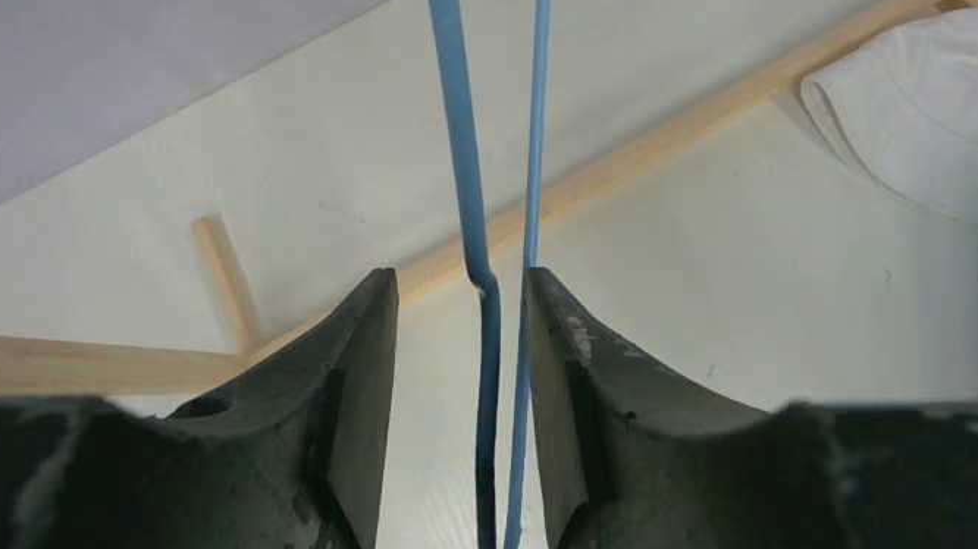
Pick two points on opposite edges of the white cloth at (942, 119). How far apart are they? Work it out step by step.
True span ~ 13.5 cm
Endpoints: (942, 15), (942, 213)
Span in the image = 213 - 15 = 198 px
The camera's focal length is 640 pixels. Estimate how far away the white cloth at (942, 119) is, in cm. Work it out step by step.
Distance from the camera = focal length * true span / span in the image = 640 * 13.5 / 198 = 43.6 cm
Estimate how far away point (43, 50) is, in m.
0.448
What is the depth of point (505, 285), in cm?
47.6
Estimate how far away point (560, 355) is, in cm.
9.4
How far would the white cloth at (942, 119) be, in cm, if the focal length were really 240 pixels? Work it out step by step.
Distance from the camera = focal length * true span / span in the image = 240 * 13.5 / 198 = 16.4 cm
